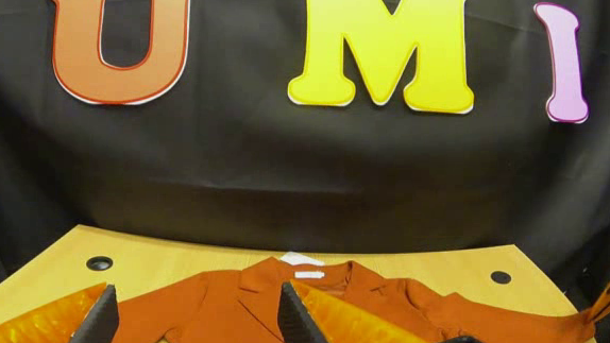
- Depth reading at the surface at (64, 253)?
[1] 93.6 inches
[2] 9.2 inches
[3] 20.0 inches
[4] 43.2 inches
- 3
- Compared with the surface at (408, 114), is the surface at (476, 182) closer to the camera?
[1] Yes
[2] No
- 2
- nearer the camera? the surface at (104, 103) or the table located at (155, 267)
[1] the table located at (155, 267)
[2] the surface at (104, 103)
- 2
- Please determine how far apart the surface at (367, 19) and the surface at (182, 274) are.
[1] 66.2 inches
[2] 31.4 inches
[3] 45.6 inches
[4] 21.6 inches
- 4
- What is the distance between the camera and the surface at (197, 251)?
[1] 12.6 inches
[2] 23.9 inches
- 2
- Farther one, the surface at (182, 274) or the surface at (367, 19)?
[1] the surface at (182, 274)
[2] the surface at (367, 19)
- 1
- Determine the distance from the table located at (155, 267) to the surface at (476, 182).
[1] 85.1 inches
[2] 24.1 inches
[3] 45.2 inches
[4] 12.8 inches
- 2
